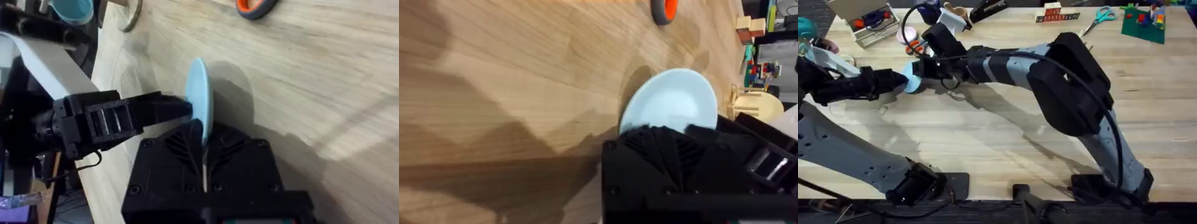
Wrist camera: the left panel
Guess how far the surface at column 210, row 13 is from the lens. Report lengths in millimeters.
258
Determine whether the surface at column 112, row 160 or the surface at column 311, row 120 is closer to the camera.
surface at column 311, row 120
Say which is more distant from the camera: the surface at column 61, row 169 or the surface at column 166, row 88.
surface at column 61, row 169
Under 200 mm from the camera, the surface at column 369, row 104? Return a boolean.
True
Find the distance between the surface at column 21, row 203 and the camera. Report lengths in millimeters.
1208
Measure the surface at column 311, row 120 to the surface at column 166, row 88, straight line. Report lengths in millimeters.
200
